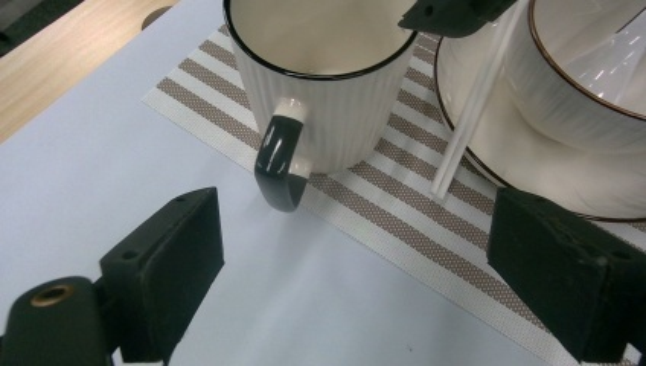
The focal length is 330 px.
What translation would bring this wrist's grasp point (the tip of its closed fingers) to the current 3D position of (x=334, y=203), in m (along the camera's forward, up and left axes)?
(0.096, -0.005, 0.003)

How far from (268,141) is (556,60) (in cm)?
20.7

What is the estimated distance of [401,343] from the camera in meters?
0.18

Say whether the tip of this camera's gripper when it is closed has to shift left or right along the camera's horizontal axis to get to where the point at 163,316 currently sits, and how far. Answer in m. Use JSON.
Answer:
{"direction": "left", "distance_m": 0.042}

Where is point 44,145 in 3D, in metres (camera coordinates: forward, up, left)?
(0.221, 0.025, 0.188)

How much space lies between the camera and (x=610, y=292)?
2.37 inches

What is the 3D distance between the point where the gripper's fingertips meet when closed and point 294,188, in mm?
73

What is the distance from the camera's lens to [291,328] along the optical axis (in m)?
0.18

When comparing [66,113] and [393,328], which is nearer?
[393,328]

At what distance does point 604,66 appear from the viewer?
0.21m

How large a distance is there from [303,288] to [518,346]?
12.3 centimetres

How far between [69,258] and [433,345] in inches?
8.45

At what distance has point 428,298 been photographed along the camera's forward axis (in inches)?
7.46

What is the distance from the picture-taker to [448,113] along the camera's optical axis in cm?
20.3

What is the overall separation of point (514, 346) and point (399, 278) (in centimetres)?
7.1

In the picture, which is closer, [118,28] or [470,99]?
[470,99]

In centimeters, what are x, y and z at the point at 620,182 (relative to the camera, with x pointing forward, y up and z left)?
(21.0, 0.1, -19.0)

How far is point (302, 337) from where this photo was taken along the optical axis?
180 mm

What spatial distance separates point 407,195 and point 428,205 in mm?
14

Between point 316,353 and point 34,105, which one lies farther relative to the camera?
point 34,105

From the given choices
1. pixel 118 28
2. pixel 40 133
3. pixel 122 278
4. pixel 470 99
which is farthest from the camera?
pixel 118 28

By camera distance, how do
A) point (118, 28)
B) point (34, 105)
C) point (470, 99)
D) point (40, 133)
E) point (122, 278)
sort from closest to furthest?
point (122, 278), point (470, 99), point (40, 133), point (34, 105), point (118, 28)

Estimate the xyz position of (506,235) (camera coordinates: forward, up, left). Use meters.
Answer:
(0.086, -0.014, -0.048)

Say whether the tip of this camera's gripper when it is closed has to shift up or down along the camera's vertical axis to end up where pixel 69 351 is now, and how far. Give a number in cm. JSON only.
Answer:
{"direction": "down", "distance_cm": 1.7}

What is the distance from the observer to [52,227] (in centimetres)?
19.9

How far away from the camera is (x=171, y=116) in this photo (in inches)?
9.13

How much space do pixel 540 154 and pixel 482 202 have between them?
0.173 feet
